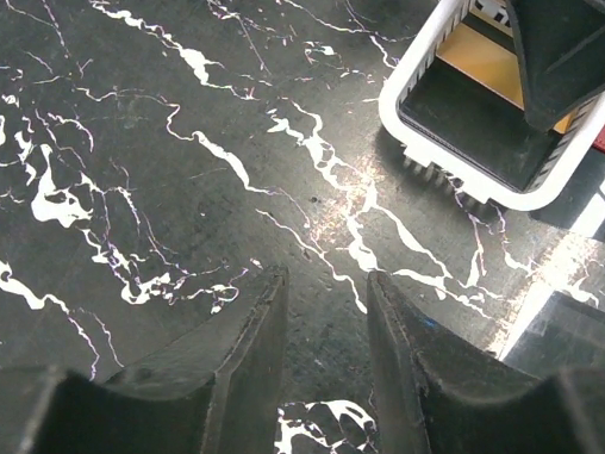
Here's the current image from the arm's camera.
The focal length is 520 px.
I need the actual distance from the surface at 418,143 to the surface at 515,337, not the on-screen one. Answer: 0.124 m or so.
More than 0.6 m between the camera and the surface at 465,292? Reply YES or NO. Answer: NO
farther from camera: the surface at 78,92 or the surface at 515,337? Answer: The surface at 78,92 is further away.
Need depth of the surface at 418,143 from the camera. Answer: It's about 0.268 m away.
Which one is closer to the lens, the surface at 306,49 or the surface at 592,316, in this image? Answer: The nearer one is the surface at 592,316.
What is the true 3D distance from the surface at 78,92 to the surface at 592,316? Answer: roughly 0.344 m
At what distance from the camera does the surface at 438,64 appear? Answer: About 0.300 m.
